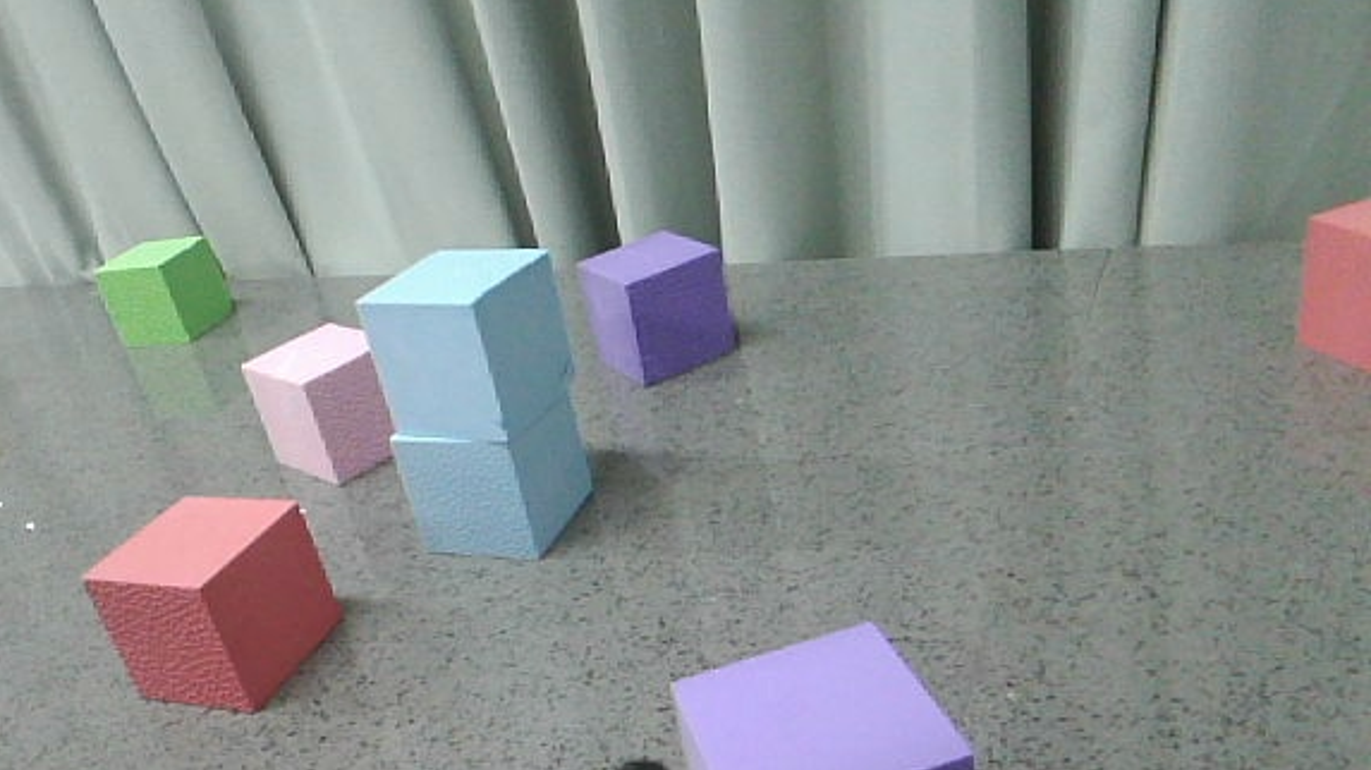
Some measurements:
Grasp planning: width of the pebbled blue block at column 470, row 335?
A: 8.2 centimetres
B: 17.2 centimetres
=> A: 8.2 centimetres
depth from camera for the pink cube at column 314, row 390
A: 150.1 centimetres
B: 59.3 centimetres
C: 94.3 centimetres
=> B: 59.3 centimetres
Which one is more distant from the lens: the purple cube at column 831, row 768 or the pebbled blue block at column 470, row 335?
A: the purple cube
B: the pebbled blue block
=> B: the pebbled blue block
